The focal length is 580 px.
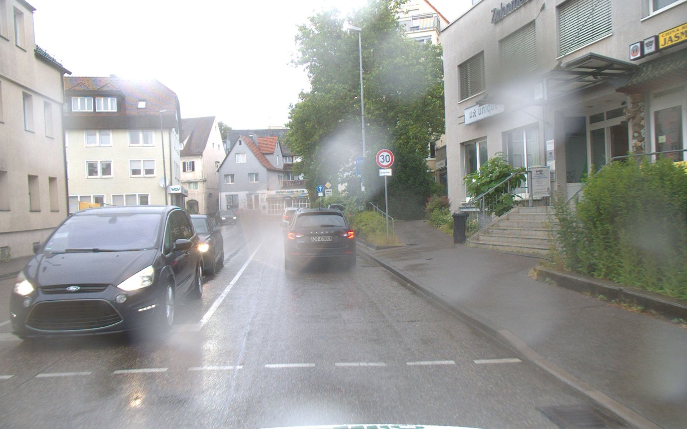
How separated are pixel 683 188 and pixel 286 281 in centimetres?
788

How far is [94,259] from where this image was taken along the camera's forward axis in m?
6.54

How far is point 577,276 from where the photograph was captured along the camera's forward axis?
30.7 feet

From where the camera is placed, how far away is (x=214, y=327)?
7.76 m

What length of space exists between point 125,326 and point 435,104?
87.0ft

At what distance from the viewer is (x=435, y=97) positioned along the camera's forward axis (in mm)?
31707

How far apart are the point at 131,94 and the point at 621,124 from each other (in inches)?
1963

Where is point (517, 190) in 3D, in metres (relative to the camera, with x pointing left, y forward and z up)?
(-5.27, 18.14, 0.61)

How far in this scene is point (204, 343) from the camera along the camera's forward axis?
6.94 m

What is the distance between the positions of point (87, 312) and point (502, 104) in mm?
14037

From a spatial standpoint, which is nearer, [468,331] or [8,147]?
[468,331]

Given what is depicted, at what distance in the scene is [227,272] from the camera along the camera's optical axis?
14.8 m

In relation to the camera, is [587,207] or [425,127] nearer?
[587,207]

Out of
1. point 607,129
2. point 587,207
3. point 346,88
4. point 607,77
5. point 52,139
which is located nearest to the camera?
point 587,207

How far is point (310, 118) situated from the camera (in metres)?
32.4

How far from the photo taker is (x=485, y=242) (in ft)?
52.8

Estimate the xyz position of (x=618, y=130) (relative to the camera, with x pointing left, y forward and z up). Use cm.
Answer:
(-855, 1835, 245)

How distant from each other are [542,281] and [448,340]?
3.87m

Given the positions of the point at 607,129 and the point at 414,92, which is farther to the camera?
the point at 414,92

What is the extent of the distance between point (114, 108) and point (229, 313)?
5018cm

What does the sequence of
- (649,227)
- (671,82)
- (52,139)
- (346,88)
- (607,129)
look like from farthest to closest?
(346,88) → (52,139) → (607,129) → (671,82) → (649,227)

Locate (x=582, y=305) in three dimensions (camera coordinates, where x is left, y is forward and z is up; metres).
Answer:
(-3.28, 8.11, -1.26)

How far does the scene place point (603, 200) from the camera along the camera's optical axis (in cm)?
954
